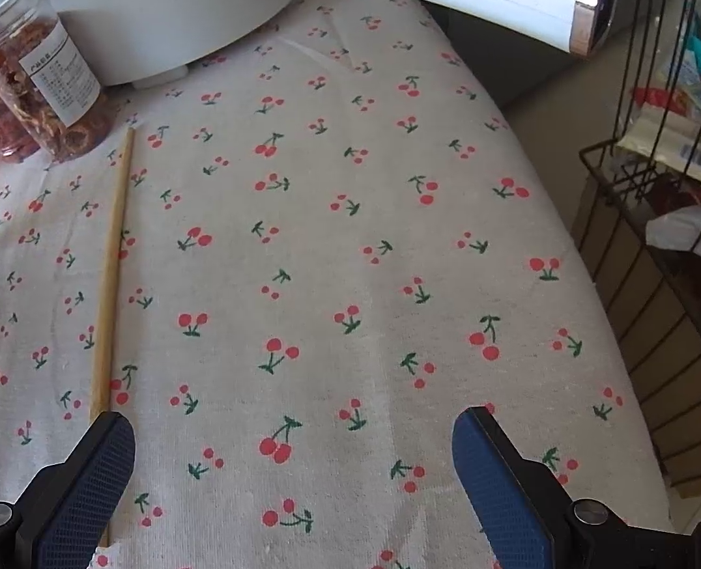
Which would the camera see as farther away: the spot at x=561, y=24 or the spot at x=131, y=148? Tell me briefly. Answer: Farther: the spot at x=131, y=148
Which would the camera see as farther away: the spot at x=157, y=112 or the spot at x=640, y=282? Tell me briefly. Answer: Farther: the spot at x=640, y=282
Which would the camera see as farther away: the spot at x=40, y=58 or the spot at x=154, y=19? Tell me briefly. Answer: Farther: the spot at x=154, y=19
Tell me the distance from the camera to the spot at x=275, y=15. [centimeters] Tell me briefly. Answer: It's roughly 31.8 centimetres from the lens.
